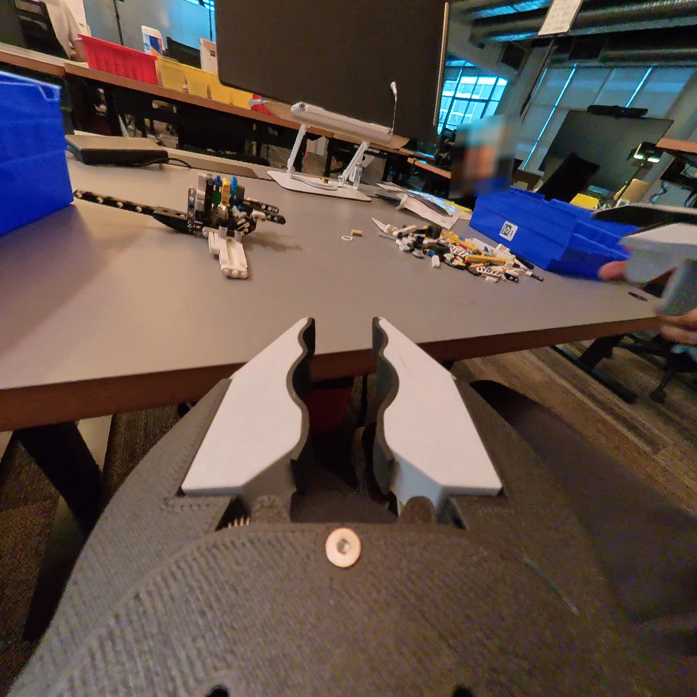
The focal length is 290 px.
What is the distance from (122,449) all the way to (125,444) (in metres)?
0.019

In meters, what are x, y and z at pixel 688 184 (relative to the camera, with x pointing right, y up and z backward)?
(1.648, 0.795, -1.416)

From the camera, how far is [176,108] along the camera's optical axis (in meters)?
1.525

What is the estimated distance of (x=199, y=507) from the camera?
0.060 m

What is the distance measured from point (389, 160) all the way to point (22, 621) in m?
5.209

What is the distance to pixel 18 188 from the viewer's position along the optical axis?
0.823ft

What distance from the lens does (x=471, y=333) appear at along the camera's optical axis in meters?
0.301

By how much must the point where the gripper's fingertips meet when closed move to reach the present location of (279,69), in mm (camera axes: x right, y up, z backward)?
(-119, 469, -353)

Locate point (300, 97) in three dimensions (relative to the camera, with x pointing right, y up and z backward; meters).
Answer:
(-0.087, 0.455, -0.531)

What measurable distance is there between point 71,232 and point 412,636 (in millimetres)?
390

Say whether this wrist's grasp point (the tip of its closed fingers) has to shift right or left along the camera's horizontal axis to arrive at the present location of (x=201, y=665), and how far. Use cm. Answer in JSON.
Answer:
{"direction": "left", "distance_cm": 1.9}

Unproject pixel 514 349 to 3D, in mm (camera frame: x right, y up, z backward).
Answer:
(198, -1, -349)

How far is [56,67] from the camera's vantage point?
1.185 meters

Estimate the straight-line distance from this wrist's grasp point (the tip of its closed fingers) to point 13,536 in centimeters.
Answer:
94.7

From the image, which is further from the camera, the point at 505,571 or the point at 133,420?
the point at 133,420

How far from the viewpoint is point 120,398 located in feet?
0.565

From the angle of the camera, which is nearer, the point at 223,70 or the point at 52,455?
the point at 223,70

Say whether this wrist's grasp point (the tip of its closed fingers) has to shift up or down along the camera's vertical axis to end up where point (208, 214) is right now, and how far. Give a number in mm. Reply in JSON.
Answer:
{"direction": "up", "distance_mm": 134}

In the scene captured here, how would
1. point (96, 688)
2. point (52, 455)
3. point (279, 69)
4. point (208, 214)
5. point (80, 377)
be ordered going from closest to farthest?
point (96, 688), point (80, 377), point (208, 214), point (279, 69), point (52, 455)

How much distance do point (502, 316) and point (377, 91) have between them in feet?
1.786

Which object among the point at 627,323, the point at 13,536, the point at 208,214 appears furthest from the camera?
the point at 13,536

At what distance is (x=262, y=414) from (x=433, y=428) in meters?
0.047

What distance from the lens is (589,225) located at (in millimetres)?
664

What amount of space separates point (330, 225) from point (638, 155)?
4246 millimetres

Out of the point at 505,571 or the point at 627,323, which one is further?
the point at 627,323

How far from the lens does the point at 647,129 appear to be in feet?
14.177

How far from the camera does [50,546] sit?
1.983ft
